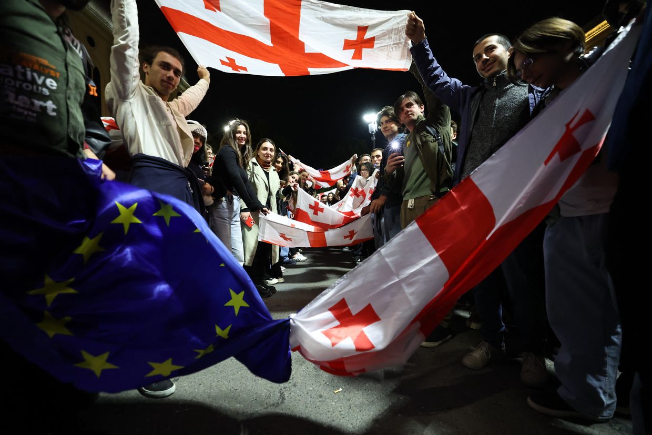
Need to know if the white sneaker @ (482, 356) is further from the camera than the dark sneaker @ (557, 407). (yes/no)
Yes

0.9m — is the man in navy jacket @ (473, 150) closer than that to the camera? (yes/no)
No

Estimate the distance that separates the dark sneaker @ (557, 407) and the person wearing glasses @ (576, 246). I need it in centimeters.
Looks like 61.8cm.

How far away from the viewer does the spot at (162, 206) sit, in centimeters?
About 120.0cm from the camera.

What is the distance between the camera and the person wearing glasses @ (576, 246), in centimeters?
130.2cm or so.

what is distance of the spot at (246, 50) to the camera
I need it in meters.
2.387m or so.

